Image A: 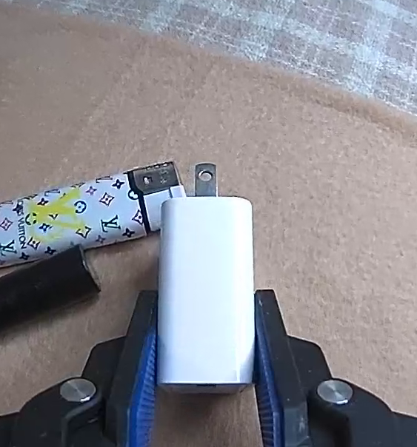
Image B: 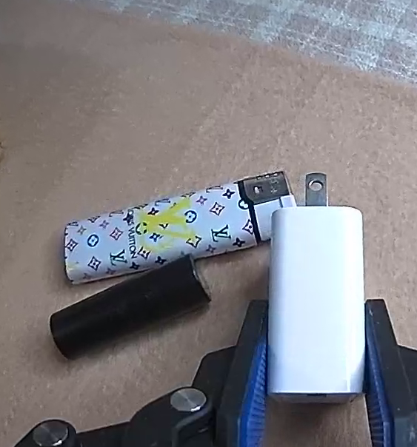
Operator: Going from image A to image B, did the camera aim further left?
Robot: yes
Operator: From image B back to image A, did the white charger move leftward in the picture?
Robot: yes
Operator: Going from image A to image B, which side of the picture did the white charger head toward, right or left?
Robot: right
